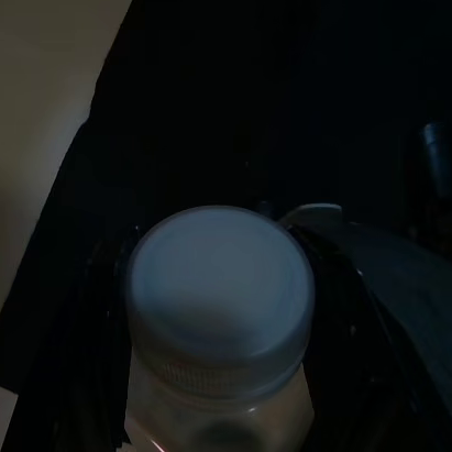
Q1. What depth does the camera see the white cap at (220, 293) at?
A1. 8 cm.

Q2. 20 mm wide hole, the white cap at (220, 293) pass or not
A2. No.

